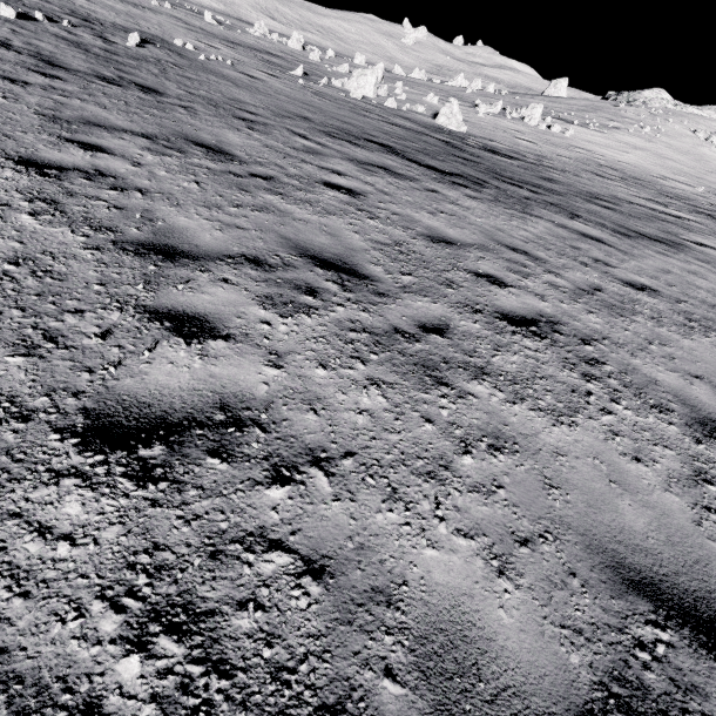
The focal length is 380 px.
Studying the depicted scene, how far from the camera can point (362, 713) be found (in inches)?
57.9

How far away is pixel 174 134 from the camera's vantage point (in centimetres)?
649

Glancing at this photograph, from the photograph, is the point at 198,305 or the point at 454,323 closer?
the point at 198,305

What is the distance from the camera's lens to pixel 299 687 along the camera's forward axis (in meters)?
1.48

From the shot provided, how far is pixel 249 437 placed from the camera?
227 centimetres

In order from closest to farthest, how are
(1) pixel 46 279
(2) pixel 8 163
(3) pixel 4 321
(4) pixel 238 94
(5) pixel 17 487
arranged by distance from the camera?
1. (5) pixel 17 487
2. (3) pixel 4 321
3. (1) pixel 46 279
4. (2) pixel 8 163
5. (4) pixel 238 94

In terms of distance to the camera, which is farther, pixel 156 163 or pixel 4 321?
pixel 156 163

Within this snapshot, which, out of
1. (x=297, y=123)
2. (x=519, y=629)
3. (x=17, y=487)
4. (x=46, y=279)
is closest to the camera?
(x=17, y=487)

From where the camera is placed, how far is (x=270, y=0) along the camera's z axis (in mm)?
73942

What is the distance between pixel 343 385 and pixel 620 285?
6466 millimetres

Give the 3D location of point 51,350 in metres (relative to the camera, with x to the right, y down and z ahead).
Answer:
(-1.93, -0.05, 2.35)

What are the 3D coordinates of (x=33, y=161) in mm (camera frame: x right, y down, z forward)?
(-3728, -2260, 4258)

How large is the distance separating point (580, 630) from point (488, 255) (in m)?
5.26

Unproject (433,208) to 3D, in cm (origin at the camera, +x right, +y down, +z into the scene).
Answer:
(149, -295, 737)

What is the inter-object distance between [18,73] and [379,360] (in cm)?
901

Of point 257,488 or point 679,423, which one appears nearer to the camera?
point 257,488

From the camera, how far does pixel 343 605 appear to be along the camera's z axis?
1.73 meters

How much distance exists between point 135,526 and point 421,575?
1406 mm

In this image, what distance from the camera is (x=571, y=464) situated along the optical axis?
9.40 ft

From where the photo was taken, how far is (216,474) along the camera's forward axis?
2033 mm

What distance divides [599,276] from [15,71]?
1142cm

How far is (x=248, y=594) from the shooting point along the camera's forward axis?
1.66 meters

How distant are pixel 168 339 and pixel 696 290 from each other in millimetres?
10337
